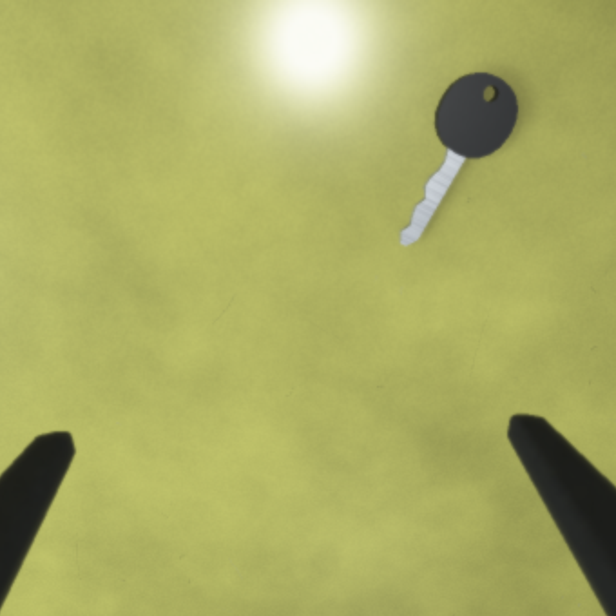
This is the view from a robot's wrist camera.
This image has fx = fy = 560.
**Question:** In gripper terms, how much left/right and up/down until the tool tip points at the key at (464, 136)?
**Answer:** You'd go 1.9 inches right and 1.6 inches up.

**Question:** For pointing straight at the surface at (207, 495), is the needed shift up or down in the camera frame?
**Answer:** Go down.

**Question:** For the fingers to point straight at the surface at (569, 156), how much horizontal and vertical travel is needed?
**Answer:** Needs 3.1 inches right and 1.4 inches up to point at the surface at (569, 156).

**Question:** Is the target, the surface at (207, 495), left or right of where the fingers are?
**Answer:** Should be left.

